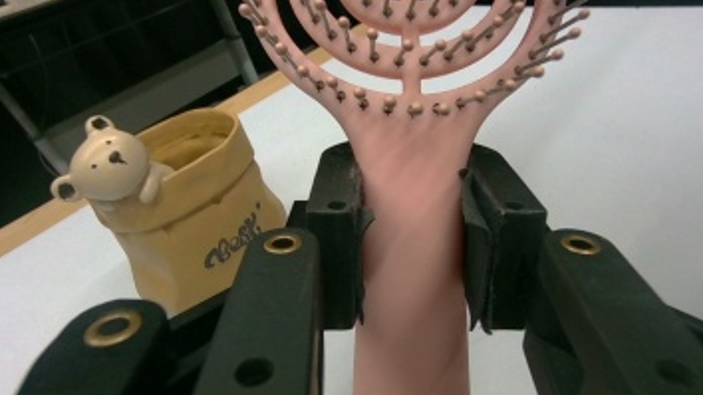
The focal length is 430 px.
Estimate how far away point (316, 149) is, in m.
0.33
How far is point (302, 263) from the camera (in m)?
0.07
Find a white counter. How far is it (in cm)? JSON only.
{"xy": [652, 157], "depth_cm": 23.7}
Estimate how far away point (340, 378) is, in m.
0.18
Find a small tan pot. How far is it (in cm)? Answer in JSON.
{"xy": [197, 205], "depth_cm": 18.9}
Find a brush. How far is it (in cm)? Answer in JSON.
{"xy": [410, 167], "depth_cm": 9.5}
